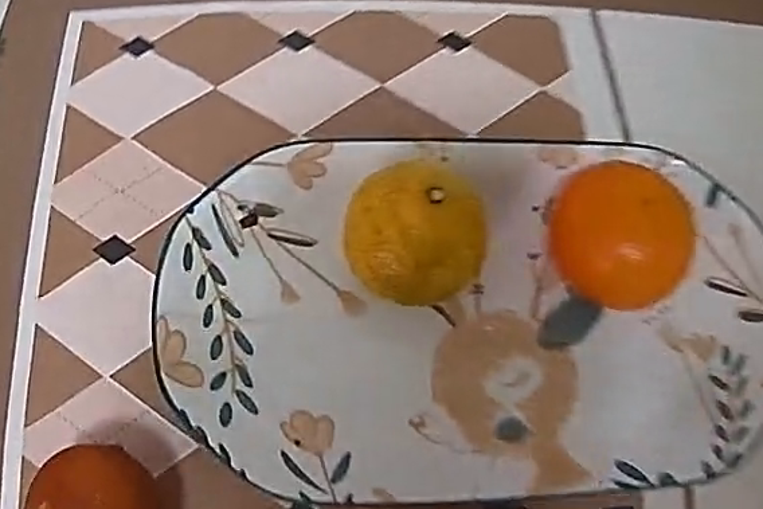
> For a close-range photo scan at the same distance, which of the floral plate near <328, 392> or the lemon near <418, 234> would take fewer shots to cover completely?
the lemon
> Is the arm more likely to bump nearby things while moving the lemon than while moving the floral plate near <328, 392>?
no
